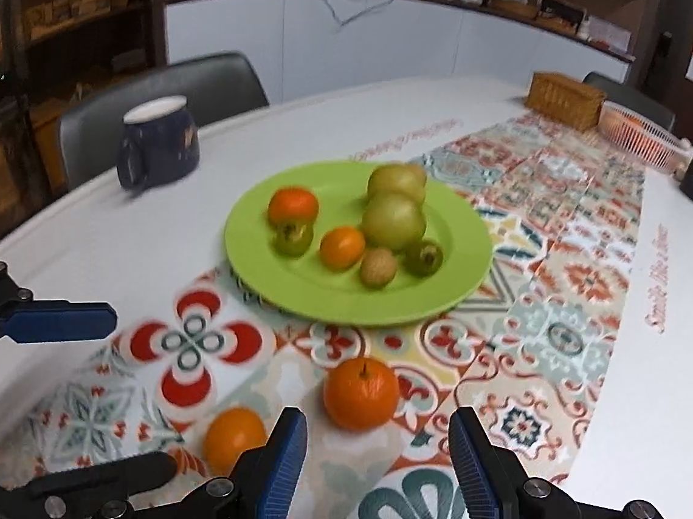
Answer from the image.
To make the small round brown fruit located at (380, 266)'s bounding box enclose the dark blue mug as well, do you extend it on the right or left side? left
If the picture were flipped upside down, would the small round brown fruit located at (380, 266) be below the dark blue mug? no
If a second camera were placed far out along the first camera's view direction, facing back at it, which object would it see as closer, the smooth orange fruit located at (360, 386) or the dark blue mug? the dark blue mug
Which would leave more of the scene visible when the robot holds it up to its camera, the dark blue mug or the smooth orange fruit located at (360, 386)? the smooth orange fruit
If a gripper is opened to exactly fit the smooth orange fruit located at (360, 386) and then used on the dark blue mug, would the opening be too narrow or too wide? too narrow
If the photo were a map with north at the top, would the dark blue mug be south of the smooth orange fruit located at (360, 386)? no
